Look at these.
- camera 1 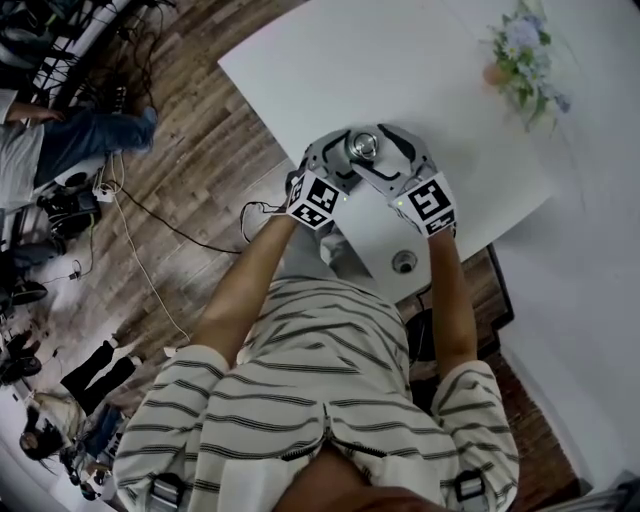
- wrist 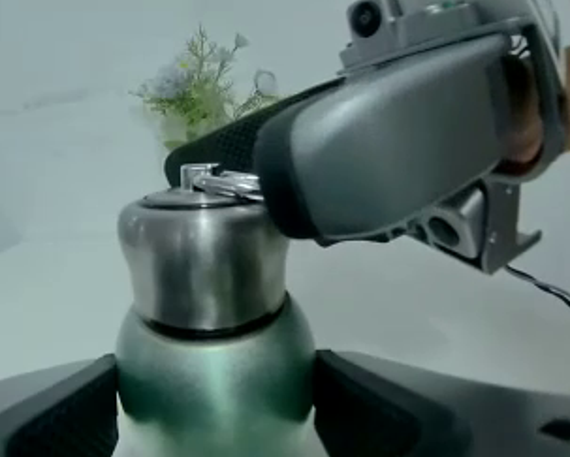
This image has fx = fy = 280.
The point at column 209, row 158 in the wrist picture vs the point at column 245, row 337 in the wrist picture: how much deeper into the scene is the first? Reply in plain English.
That's about 35 mm.
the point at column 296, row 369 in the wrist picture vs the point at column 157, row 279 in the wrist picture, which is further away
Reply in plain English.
I think the point at column 296, row 369 in the wrist picture.
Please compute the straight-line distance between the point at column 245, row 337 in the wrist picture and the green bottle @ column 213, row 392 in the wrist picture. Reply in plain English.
About 20 mm apart.
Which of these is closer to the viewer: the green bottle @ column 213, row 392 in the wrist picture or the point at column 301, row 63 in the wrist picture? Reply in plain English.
The green bottle @ column 213, row 392 in the wrist picture is closest.
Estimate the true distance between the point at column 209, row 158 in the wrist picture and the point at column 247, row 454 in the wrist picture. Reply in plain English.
Somewhere around 118 mm.
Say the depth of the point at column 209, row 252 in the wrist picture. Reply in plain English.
Somewhere near 73 mm.
